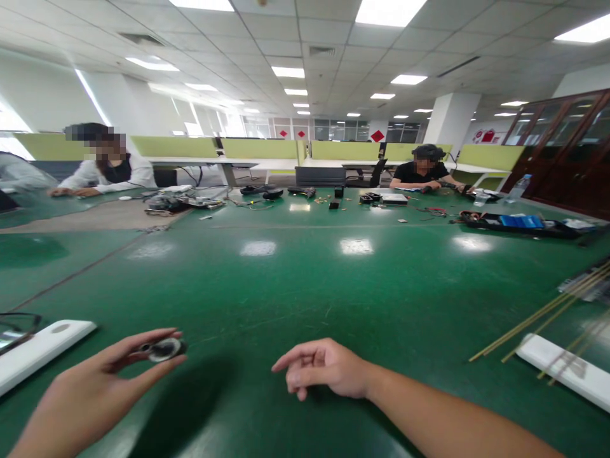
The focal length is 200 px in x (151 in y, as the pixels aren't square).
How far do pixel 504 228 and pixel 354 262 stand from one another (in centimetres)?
74.6

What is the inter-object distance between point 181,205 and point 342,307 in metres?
1.05

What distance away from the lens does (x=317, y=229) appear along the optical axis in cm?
84.2

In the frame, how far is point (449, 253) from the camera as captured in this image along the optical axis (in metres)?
0.61

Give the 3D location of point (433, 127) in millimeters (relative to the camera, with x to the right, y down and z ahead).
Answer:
(3514, -3682, 4929)

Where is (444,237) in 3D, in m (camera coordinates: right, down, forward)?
(0.563, 0.048, 0.715)

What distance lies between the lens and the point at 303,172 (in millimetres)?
1749

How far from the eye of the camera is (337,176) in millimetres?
1817

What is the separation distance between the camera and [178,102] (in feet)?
23.00

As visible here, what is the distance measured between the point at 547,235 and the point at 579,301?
19.92 inches

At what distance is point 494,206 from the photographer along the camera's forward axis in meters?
1.08

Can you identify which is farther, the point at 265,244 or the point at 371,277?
the point at 265,244

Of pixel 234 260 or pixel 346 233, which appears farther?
pixel 346 233

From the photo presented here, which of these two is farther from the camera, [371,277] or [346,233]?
[346,233]

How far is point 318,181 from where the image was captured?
180.4cm

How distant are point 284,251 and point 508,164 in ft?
12.69

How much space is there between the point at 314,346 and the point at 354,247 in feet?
1.48

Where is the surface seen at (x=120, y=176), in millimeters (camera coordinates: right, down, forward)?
(-1343, -519, 1716)

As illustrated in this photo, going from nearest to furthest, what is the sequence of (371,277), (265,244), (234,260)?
(371,277) → (234,260) → (265,244)

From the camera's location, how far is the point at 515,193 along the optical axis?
1.10m

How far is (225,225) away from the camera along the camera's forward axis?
93.6cm

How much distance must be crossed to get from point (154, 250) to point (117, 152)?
4.304 feet

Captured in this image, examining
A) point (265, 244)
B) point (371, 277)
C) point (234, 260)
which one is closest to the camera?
point (371, 277)
